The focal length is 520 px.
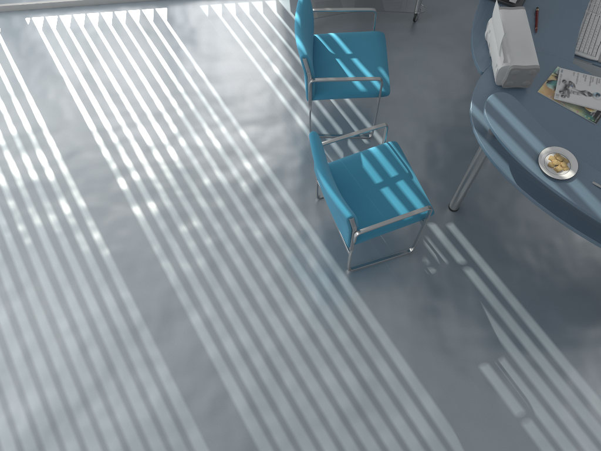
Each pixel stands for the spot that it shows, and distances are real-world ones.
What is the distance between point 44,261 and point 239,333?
1217 millimetres

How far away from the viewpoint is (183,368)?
2707 mm

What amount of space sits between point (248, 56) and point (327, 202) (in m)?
1.50

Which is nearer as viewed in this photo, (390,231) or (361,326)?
(390,231)

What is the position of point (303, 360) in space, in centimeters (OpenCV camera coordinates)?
(1, 71, 271)

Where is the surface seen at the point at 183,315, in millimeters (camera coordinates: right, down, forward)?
(-636, 489, 2827)

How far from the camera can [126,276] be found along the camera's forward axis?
2931 mm

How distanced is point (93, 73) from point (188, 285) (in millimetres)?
1719

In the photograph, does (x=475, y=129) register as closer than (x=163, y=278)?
Yes

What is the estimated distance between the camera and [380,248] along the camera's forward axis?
2.98m

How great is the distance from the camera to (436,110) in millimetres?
3382

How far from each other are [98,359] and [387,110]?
228cm

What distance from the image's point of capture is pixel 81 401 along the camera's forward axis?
2.65 metres

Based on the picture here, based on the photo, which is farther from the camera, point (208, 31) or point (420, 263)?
point (208, 31)

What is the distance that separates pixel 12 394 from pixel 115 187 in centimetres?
126

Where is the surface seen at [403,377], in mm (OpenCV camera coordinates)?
(528, 781, 2668)

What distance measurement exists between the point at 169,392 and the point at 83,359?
50 centimetres

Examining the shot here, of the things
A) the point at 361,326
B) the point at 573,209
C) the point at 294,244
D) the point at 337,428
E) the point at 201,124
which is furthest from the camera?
the point at 201,124

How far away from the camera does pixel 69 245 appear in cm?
302

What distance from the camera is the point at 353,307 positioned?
283 cm

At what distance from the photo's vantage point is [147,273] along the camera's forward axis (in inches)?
116

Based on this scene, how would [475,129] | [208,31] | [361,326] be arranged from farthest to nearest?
[208,31] > [361,326] > [475,129]

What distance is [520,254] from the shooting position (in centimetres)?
295
